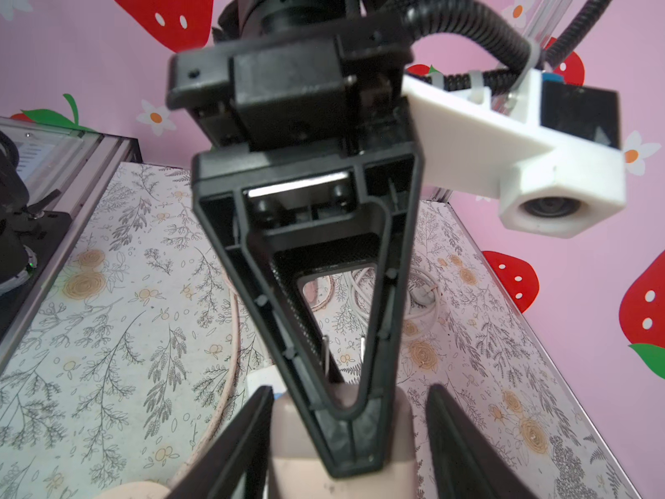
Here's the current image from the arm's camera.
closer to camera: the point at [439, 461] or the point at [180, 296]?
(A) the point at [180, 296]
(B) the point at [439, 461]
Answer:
(B) the point at [439, 461]
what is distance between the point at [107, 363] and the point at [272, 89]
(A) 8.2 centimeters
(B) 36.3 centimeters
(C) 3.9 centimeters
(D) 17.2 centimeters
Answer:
(B) 36.3 centimeters
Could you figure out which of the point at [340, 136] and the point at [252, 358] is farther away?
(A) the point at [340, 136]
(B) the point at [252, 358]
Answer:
(B) the point at [252, 358]
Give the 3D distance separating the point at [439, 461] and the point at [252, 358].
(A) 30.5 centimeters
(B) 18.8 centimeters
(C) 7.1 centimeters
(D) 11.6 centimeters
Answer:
(A) 30.5 centimeters
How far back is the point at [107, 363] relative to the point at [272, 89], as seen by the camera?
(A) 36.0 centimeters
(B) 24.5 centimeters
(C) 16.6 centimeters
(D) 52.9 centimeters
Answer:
(B) 24.5 centimeters
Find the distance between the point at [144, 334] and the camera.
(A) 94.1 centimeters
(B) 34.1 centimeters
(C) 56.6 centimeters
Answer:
(B) 34.1 centimeters
